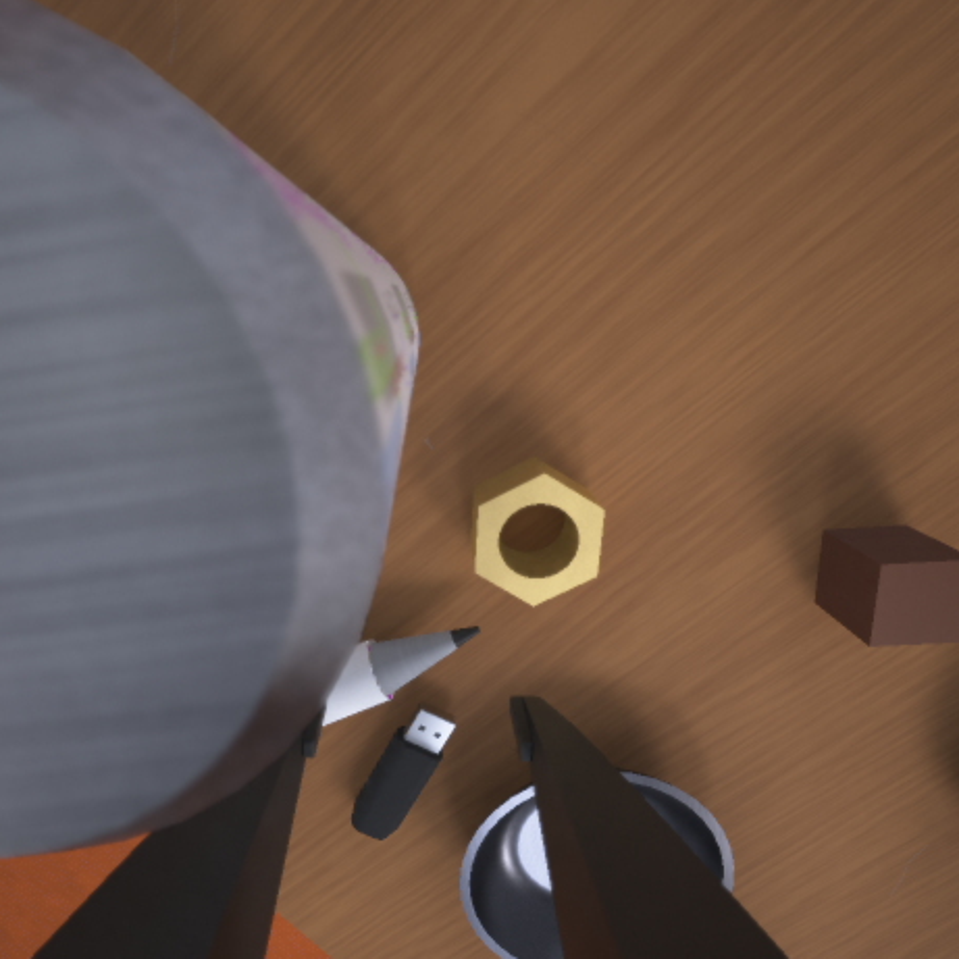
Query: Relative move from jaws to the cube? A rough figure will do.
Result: right: 119 millimetres, up: 15 millimetres, forward: 27 millimetres
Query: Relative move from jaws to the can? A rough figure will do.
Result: left: 18 millimetres, up: 76 millimetres, back: 84 millimetres
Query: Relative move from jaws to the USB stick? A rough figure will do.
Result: left: 5 millimetres, down: 56 millimetres, forward: 43 millimetres
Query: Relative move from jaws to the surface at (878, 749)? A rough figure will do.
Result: right: 145 millimetres, down: 53 millimetres, forward: 51 millimetres
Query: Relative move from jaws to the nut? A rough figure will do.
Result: right: 37 millimetres, up: 15 millimetres, forward: 41 millimetres
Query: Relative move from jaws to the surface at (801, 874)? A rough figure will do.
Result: right: 130 millimetres, down: 104 millimetres, forward: 52 millimetres
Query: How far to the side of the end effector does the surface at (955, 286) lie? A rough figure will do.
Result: right: 137 millimetres
